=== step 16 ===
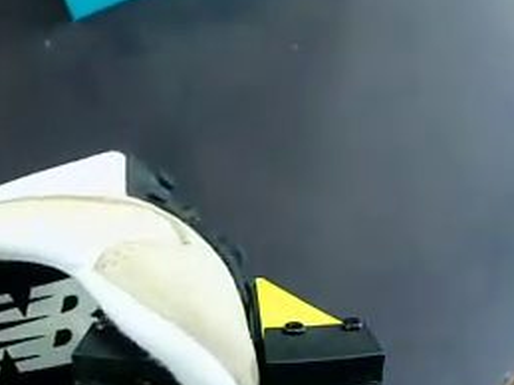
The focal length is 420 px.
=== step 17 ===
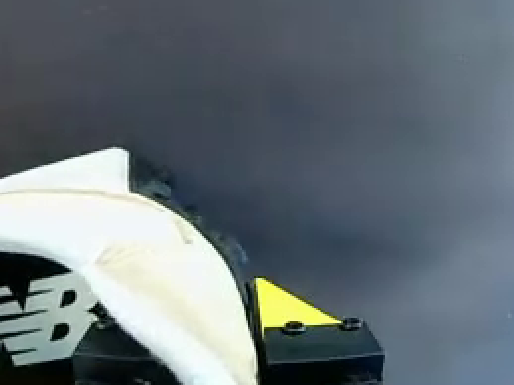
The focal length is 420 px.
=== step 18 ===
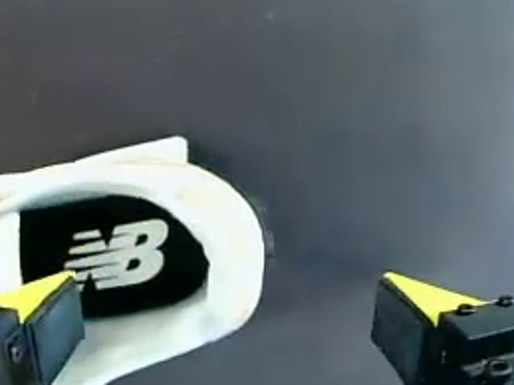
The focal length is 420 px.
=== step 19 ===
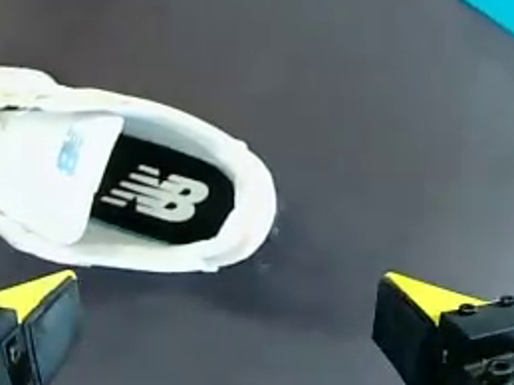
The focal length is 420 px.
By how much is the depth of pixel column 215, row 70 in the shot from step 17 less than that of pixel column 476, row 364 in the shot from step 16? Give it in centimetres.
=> 27.7cm.
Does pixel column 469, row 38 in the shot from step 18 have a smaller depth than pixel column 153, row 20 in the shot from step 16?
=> Yes.
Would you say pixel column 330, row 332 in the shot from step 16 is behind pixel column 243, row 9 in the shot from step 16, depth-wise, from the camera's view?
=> No.
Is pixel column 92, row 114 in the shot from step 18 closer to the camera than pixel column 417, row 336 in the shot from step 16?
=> Yes.
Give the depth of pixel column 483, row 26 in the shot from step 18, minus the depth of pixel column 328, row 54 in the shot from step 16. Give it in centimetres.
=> -10.1cm.
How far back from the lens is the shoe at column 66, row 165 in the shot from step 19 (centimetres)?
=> ~17.7cm.
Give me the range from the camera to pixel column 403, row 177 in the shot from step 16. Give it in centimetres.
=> ~42.8cm.
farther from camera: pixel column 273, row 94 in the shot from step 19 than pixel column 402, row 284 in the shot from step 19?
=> Yes.
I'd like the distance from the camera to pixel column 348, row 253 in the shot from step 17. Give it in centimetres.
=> ~22.1cm.
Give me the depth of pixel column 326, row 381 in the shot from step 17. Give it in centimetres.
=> ~8.4cm.
